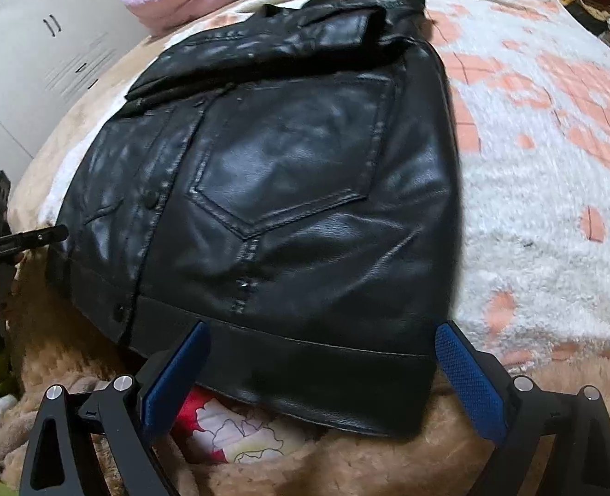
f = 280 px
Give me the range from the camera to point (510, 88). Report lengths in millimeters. About 165 mm.
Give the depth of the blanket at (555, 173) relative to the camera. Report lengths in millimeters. The blanket at (555, 173) sits about 130 mm away.
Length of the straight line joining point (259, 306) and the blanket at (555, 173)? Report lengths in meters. Estimated: 0.210 m.
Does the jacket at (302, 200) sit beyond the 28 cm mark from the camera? no
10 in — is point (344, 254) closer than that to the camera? yes
